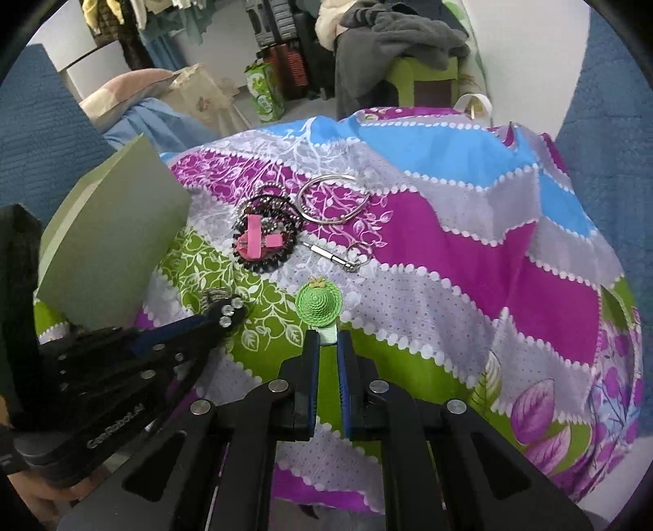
(1) Give the depth of the spot at pixel (316, 380) relative to the camera.
Solution: 3.4 inches
(2) Give the depth of the spot at pixel (275, 63) relative to the camera.
Solution: 43.4 inches
(3) Give the depth of the spot at pixel (293, 100) relative to the camera.
Solution: 53.1 inches
(4) Give the depth of the spot at pixel (203, 208) relative to the camera.
Solution: 9.2 inches
(5) Give the depth of the spot at pixel (406, 279) relative to the camera.
Solution: 6.0 inches
